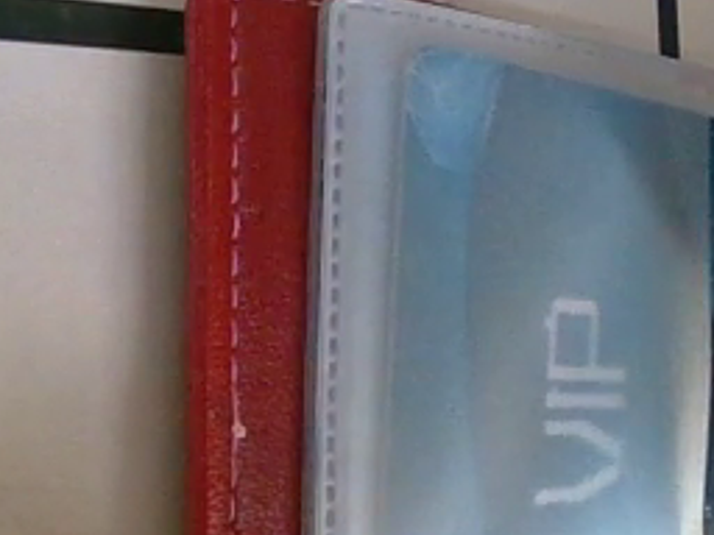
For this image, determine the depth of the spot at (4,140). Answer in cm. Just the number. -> 8.9
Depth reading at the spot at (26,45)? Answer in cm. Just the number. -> 9.0
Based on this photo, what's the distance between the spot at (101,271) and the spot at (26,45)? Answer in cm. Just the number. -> 1.9
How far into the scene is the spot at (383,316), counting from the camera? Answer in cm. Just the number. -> 9.9
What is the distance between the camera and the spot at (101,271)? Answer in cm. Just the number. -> 9.3
